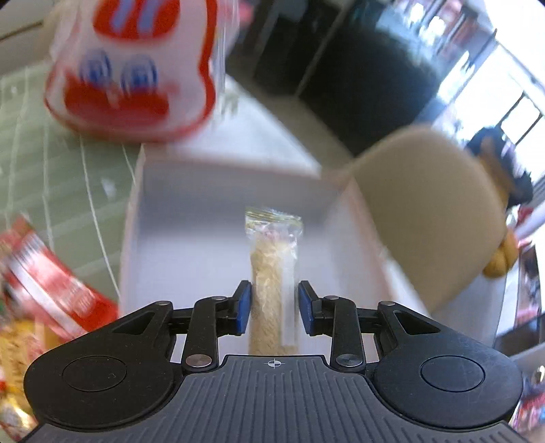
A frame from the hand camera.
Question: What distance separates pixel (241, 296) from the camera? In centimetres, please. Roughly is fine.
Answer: 11 centimetres.

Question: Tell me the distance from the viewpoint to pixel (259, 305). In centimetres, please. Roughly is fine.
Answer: 13 centimetres.

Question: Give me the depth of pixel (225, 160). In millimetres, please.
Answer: 194 millimetres.

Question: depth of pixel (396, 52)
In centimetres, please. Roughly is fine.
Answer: 135 centimetres.

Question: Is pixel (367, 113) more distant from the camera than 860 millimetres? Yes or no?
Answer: Yes.

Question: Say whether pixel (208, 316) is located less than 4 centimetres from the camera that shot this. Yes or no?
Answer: No.

